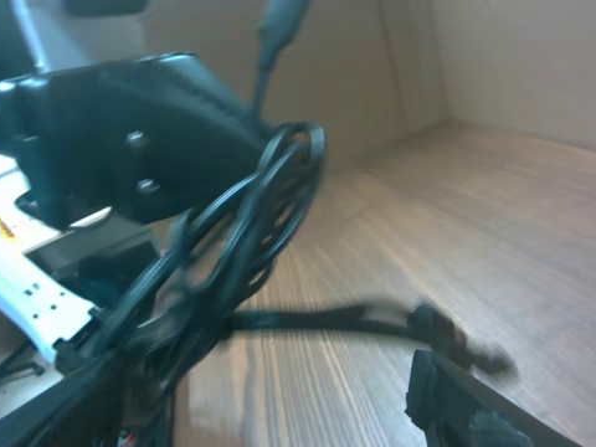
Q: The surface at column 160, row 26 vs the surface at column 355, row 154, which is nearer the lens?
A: surface at column 160, row 26
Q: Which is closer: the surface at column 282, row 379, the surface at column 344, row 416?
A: surface at column 344, row 416
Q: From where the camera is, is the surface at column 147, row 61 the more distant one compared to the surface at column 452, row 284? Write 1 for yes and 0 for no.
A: 0
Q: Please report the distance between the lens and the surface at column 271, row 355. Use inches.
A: 21.0
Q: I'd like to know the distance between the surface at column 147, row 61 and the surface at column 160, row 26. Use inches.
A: 30.7
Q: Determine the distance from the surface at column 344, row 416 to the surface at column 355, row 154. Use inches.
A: 27.4
